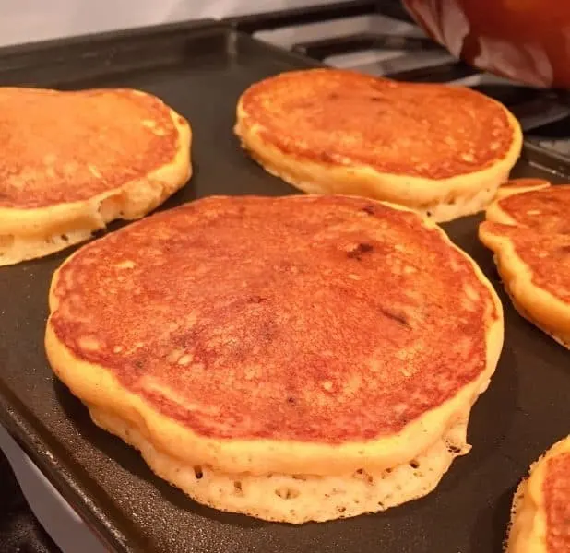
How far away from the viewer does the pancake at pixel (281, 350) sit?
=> Roughly 29.2 cm
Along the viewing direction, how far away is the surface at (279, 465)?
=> Roughly 27.0 cm
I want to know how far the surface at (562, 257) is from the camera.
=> Roughly 33.5 cm
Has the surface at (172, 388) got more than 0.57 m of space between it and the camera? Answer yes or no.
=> No
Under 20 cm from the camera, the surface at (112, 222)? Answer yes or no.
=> No
